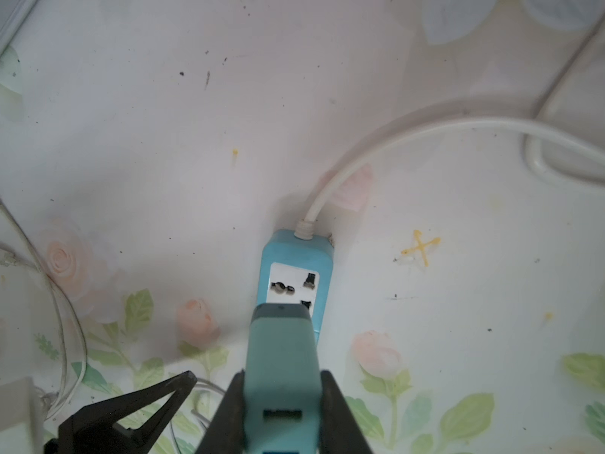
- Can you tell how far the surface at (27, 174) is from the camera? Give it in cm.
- 22.3cm
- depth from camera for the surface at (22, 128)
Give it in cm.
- 21.4cm
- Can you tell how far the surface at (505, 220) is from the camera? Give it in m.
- 0.182m
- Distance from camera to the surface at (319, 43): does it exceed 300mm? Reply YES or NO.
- NO
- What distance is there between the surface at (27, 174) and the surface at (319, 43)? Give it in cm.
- 28.5cm
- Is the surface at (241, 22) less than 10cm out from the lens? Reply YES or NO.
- NO
